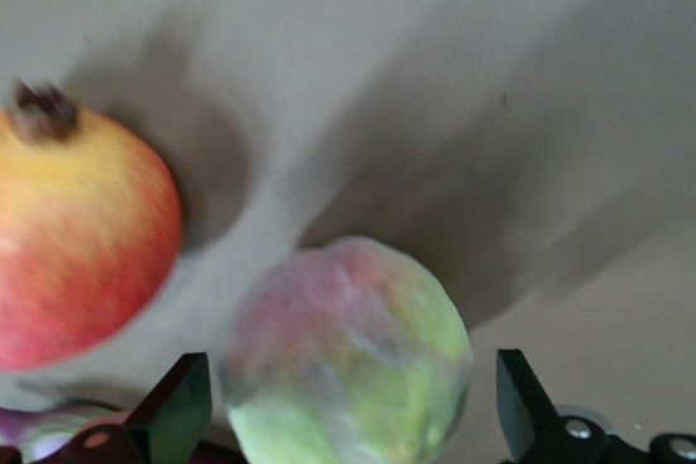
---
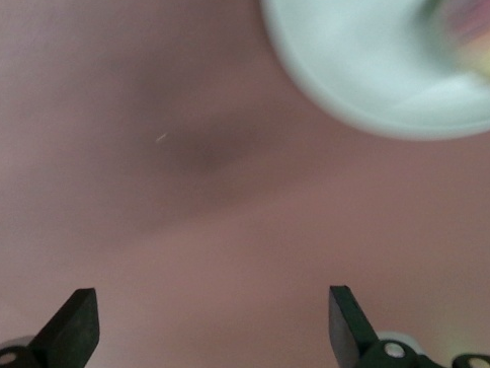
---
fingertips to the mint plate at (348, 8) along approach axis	11 cm
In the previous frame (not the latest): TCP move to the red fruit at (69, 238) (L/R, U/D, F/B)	7 cm to the left; 5 cm up; 4 cm back
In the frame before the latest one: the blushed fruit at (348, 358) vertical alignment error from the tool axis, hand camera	2 cm up
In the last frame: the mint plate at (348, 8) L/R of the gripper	right
